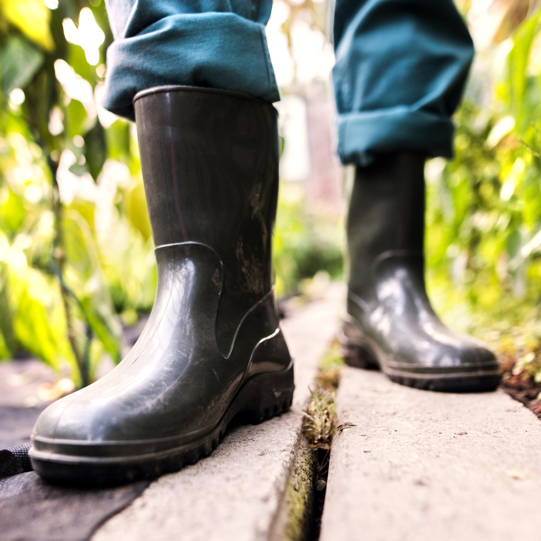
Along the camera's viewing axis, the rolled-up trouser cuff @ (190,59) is 31 in out.
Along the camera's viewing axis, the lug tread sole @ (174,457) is 28 in out.
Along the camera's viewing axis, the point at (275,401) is 35 in out.
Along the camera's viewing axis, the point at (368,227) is 46 in out.
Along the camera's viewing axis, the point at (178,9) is 32 in out.
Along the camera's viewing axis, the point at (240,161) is 33 in out.
